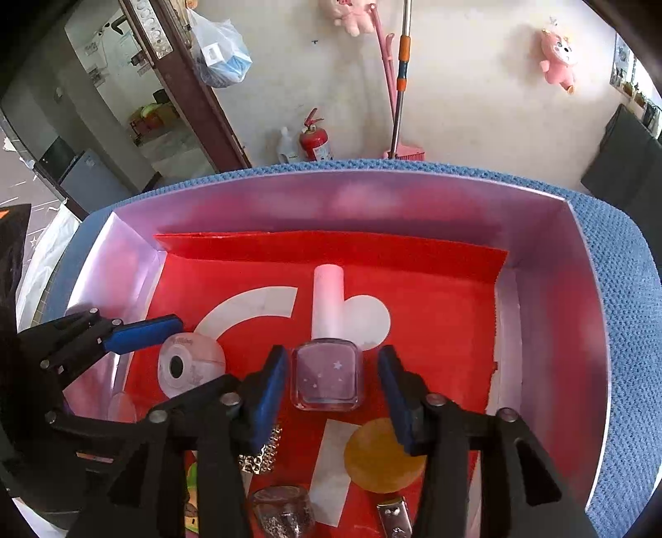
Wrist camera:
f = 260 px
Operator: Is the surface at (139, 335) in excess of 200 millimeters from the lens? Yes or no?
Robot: no
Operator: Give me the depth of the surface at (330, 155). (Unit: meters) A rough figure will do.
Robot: 1.05 meters
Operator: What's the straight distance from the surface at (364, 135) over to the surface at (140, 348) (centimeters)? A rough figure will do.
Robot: 114 centimeters
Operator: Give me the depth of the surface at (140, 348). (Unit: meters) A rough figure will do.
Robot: 0.12 meters
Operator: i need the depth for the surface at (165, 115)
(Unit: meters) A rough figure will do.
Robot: 2.51 meters
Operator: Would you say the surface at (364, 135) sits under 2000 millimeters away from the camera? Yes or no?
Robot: yes
